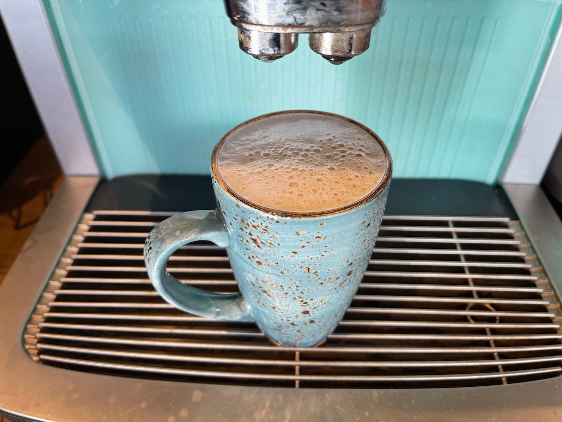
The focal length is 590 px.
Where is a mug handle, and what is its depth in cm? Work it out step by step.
Location: (174, 286)
Opposite edges: (167, 219), (217, 319)
Apparent span = sqrt((217 - 167)**2 + (319 - 219)**2) = 112 px
Real span ~ 5.9 cm
Distance from the camera = focal length * real span / apparent span = 590 * 5.9 / 112 = 31.1 cm
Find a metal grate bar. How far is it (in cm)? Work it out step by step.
Location: (344, 324)
Opposite edges: (49, 316), (556, 328)
Apparent span = sqrt((556 - 49)**2 + (328 - 316)**2) = 507 px
Real span ~ 32.0 cm
Distance from the camera = focal length * real span / apparent span = 590 * 32.0 / 507 = 37.2 cm
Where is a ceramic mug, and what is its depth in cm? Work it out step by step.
Location: (276, 257)
Opposite edges: (148, 271), (372, 247)
Apparent span = sqrt((372 - 148)**2 + (271 - 247)**2) = 225 px
Real span ~ 11.7 cm
Distance from the camera = focal length * real span / apparent span = 590 * 11.7 / 225 = 30.7 cm
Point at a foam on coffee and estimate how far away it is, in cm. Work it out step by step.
Location: (301, 161)
Opposite edges: (216, 161), (385, 163)
Apparent span = sqrt((385 - 216)**2 + (163 - 161)**2) = 169 px
Real span ~ 8.7 cm
Distance from the camera = focal length * real span / apparent span = 590 * 8.7 / 169 = 30.4 cm
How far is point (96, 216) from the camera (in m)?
0.45
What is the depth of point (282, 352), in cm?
36.9
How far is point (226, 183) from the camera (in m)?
0.30
